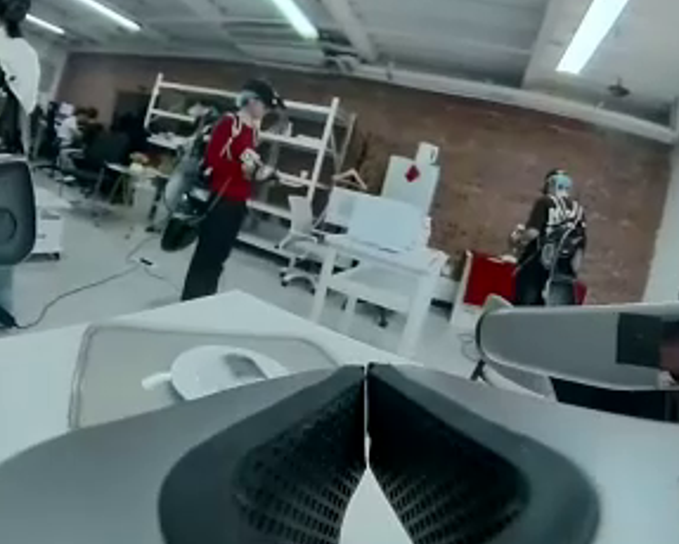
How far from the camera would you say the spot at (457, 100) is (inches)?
148.8 inches
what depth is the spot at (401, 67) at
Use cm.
392.4 centimetres
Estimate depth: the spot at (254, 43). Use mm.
4083 millimetres
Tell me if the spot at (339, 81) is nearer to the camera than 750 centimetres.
yes
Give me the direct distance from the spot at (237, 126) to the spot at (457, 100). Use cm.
297.5 centimetres
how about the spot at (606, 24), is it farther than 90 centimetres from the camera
yes
